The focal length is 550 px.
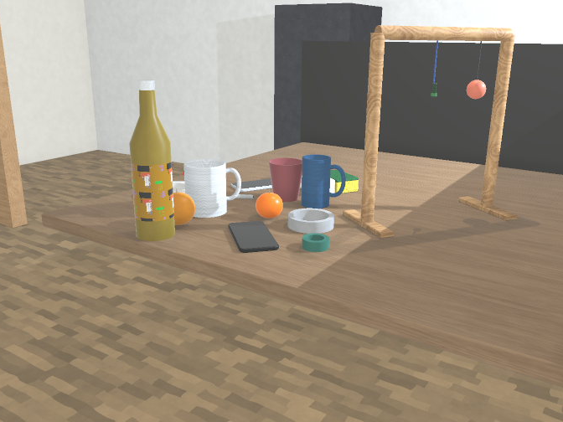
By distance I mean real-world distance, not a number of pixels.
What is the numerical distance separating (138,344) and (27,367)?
1.169 ft

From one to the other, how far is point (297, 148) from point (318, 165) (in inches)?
29.13

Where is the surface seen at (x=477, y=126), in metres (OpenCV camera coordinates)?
(0.616, -0.265, 1.727)

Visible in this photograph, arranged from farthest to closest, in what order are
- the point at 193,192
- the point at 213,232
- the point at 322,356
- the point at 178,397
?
the point at 322,356
the point at 178,397
the point at 193,192
the point at 213,232

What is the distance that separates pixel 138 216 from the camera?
105.5cm

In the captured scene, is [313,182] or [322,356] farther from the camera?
[322,356]

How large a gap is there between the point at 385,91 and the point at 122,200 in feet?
3.251

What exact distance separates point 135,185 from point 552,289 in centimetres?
74.8

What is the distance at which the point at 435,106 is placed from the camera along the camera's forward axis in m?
1.785

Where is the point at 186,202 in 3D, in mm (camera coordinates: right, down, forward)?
(-195, -18, 1127)

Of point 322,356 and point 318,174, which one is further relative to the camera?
point 322,356

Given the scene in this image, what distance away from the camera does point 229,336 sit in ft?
6.509

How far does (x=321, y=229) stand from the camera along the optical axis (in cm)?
111.3

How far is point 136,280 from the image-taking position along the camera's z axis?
2435 mm

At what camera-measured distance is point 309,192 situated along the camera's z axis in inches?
49.90

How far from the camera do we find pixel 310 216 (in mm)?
1192

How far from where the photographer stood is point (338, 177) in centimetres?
141.6

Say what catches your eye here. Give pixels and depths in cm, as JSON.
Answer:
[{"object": "phone", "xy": [254, 185], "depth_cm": 144.0}, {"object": "mug", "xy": [318, 181], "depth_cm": 125.5}, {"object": "bottle", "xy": [152, 171], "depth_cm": 102.1}]
